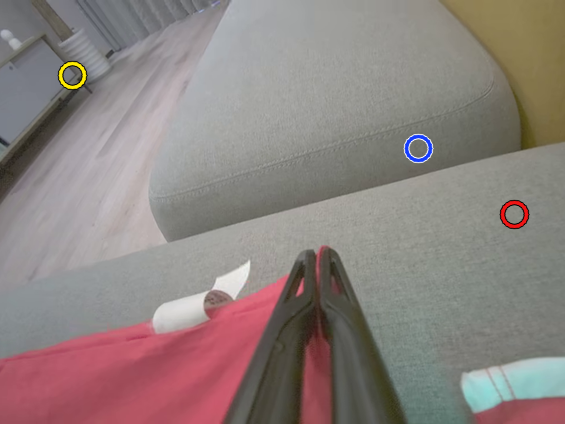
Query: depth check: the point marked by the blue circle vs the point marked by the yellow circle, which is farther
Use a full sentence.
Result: Of the two, the point marked by the blue circle and the point marked by the yellow circle, the farther is the point marked by the yellow circle.
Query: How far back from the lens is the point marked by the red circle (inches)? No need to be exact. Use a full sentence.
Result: Measured from the camera, the point marked by the red circle is 7 in away.
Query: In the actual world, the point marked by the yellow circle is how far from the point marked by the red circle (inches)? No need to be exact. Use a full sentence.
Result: The vector from the point marked by the yellow circle to the point marked by the red circle has a length of 124 in.
